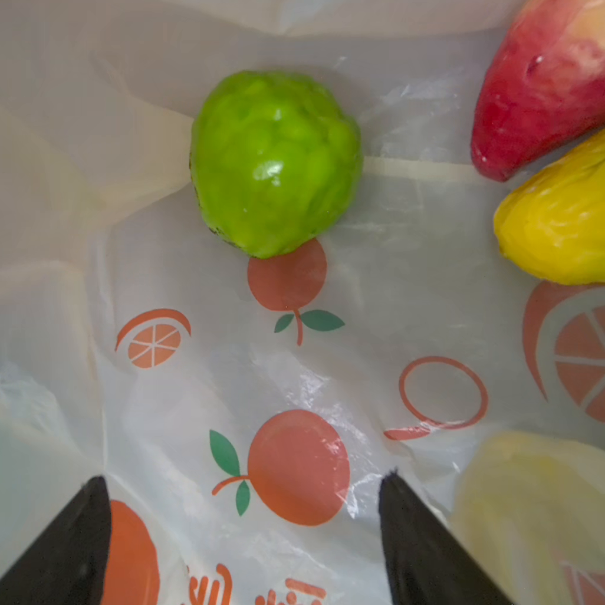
Operator: From the camera's view, which side of the bright green fruit at pixel (276,164) should I push, right or left, to slide it away from the red-pink fruit at pixel (573,68)?
A: left
B: right
Robot: B
Operator: Suppose an object were set at the exact midpoint of the red-pink fruit at pixel (573,68) and the bright green fruit at pixel (276,164). Would it show up left of the red-pink fruit at pixel (573,68) in the image?
A: no
B: yes
Robot: B
